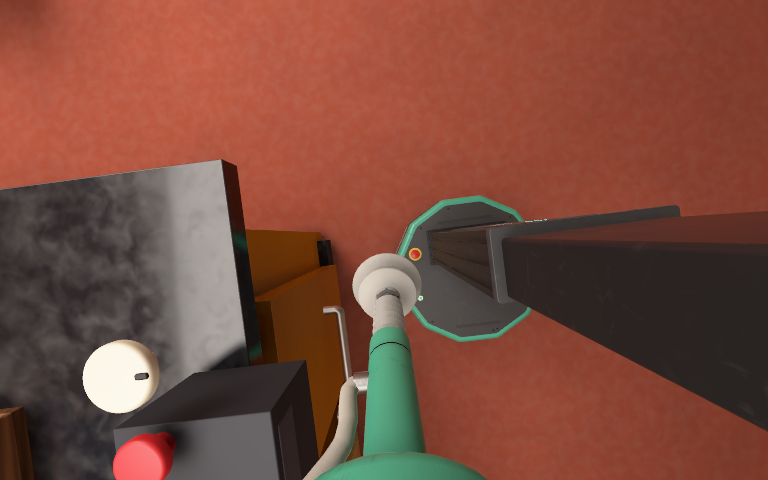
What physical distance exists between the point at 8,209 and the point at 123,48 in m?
1.439

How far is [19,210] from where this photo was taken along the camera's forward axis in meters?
0.407

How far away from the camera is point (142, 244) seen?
15.92 inches

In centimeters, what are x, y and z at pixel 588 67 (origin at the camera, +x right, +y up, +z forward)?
(92.1, 77.7, 130.5)

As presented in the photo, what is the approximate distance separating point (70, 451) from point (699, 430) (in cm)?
216.8

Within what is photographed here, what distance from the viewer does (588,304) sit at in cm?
24.7

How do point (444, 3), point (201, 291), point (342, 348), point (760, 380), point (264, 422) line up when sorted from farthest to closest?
point (444, 3) > point (342, 348) > point (201, 291) > point (264, 422) > point (760, 380)

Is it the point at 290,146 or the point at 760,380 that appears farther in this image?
the point at 290,146

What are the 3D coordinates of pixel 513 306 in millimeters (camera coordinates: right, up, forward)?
(483, -248, 1081)

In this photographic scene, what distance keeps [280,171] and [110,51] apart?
3.190 feet

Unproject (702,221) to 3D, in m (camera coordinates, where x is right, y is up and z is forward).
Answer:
(0.308, 0.018, 0.280)

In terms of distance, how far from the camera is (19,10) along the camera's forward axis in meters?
1.356

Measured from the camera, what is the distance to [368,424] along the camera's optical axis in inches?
3.38

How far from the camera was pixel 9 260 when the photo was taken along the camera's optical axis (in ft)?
1.341

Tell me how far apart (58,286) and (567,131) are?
1669 mm

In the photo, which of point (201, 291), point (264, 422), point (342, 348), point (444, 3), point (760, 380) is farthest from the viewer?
point (444, 3)

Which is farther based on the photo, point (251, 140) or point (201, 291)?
point (251, 140)

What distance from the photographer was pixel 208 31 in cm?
133.8

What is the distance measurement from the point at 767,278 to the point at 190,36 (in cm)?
187.6

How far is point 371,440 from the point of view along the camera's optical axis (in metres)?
0.079

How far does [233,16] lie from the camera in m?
1.335

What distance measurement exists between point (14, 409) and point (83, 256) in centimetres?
23.5

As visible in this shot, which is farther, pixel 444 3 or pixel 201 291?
pixel 444 3
